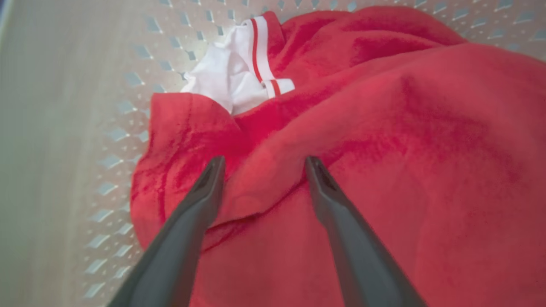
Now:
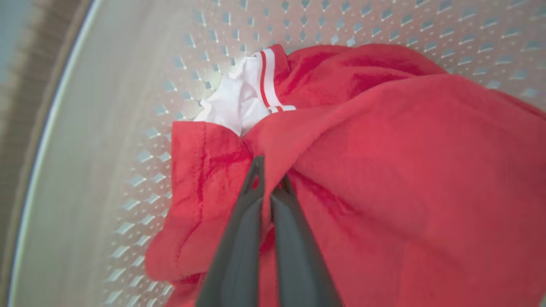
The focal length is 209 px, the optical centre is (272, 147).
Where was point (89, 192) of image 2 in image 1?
[52, 174]
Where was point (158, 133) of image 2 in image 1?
[134, 108]
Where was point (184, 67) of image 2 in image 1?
[160, 31]
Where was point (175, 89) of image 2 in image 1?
[150, 57]
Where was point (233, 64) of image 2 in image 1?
[220, 33]
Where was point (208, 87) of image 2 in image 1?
[192, 58]
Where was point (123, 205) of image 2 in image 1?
[97, 189]
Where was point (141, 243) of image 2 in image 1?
[124, 232]
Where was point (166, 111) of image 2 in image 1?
[142, 83]
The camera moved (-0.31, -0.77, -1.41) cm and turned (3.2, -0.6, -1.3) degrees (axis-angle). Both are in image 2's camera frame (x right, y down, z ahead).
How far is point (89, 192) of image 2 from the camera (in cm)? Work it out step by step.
Same point in image 1: (52, 174)
Lens distortion: too large to triangulate
Depth ≈ 9.4 cm
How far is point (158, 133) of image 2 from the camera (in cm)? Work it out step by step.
Same point in image 1: (134, 108)
Lens distortion: small
Without the rotation = (134, 108) rotated by (-3.2, 0.6, 1.3) degrees = (139, 117)
Disparity in x = 139 - 158 = -19 px
Pixels from centre = 139 - 272 = -133 px
Depth = (focal length * move right - pixels from centre * move ahead) / disparity = (209 * (-0.31) - (-133) * (-1.41)) / (-19) = (-64.79 - 187.53) / (-19) = -252.32 / (-19) = 13.3 cm
